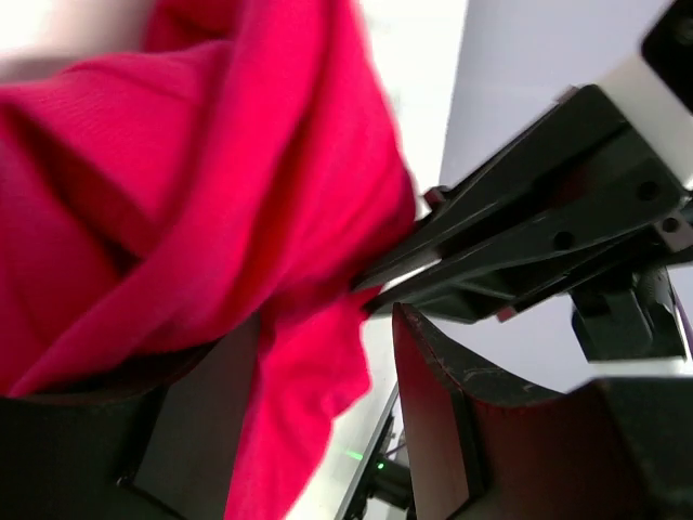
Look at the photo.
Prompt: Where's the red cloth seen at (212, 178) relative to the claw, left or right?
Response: Left.

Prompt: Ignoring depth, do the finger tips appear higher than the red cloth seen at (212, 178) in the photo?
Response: No.

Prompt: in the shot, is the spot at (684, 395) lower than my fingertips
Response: Yes.

